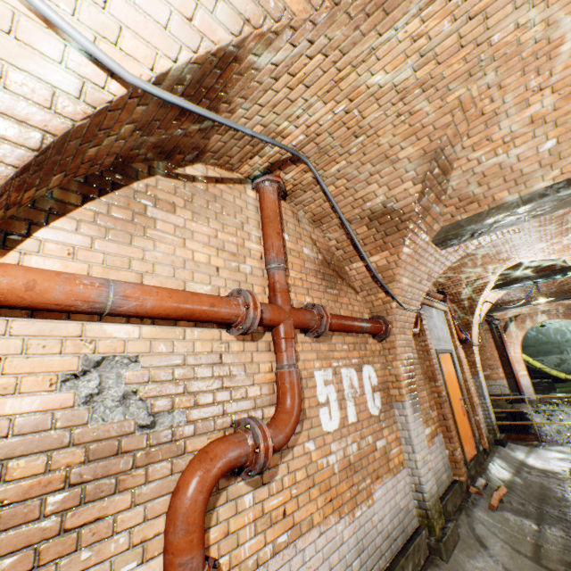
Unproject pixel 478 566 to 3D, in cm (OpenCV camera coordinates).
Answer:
(231, 337, 342)

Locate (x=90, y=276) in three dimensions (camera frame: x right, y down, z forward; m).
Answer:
(-1.10, -0.05, 1.61)

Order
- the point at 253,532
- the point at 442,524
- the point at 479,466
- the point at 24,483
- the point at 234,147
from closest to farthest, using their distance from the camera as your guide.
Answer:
1. the point at 24,483
2. the point at 253,532
3. the point at 234,147
4. the point at 442,524
5. the point at 479,466

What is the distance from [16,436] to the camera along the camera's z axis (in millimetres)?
1318

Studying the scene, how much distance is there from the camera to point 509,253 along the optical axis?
248 inches

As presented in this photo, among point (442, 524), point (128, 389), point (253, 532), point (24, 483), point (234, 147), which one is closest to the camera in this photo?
point (24, 483)

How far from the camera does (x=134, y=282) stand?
1.91 meters

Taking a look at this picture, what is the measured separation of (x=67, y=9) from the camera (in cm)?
113

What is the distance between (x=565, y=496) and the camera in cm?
512

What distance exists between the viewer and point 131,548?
59.3 inches

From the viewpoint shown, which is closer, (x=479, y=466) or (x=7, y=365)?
(x=7, y=365)

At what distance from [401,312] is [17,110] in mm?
4374

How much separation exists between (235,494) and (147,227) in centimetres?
201

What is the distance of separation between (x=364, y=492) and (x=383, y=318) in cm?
215

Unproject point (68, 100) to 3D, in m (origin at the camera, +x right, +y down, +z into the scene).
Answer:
(-0.94, -0.80, 1.24)

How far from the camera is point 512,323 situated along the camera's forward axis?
14.9 meters

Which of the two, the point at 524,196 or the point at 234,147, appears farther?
the point at 524,196

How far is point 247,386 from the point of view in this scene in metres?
2.34

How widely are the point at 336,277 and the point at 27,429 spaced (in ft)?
11.0

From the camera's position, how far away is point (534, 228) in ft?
17.2

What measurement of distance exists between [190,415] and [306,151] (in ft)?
8.30

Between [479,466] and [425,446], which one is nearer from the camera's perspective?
[425,446]

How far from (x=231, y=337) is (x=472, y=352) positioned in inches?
319
